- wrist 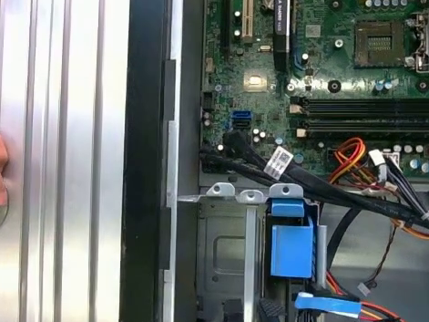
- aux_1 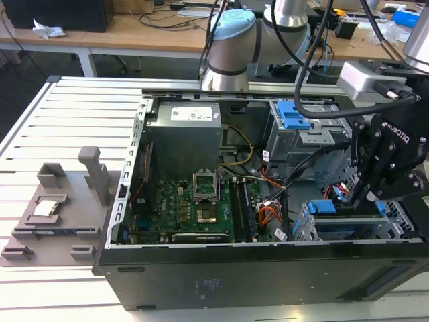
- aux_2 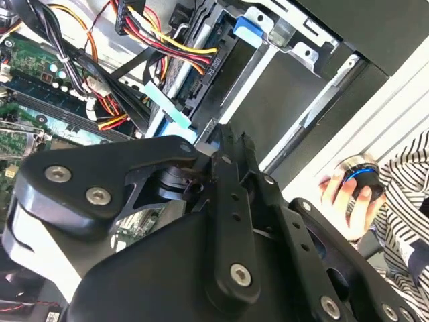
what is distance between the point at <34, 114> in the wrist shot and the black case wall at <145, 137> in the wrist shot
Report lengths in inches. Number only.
10.5
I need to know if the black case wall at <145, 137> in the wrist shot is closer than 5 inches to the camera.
no
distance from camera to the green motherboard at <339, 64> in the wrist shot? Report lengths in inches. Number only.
12.8
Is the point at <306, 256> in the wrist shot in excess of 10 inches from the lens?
no
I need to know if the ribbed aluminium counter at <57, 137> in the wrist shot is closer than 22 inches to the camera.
yes
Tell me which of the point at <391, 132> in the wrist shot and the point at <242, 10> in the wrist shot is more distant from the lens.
point at <242, 10> in the wrist shot
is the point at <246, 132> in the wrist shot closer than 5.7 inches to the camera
no
